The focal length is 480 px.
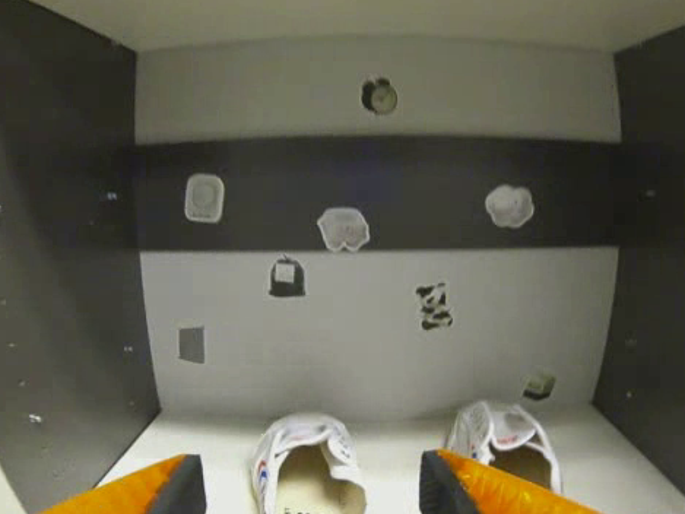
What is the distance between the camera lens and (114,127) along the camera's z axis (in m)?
0.374

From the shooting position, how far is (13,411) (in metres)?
0.223

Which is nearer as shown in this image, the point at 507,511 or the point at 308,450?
the point at 507,511

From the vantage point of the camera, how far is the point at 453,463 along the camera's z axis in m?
0.136

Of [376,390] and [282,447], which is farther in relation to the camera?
[376,390]

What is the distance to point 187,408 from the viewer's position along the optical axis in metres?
0.477

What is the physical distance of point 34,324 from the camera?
0.259 metres

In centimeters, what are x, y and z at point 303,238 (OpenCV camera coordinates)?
(-3.7, -1.9, 43.6)

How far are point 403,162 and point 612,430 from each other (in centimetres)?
38.2

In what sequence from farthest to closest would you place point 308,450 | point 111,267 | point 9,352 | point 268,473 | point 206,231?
point 206,231 → point 111,267 → point 308,450 → point 268,473 → point 9,352

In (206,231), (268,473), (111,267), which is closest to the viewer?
(268,473)

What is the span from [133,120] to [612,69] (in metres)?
0.495

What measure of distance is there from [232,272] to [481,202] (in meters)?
0.250

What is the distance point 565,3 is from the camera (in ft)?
0.927

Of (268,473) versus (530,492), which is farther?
(268,473)

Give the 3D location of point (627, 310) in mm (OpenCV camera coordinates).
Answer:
(289, 63, 408)

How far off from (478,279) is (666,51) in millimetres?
308

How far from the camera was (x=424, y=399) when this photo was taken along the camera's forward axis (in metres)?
0.472

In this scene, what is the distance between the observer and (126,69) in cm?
38.2

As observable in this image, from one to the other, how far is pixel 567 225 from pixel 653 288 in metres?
0.115

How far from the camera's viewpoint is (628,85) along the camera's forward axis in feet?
1.214

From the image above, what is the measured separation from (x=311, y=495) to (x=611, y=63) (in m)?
0.525

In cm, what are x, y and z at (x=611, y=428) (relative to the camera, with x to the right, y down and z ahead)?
(28.7, 20.7, 40.5)
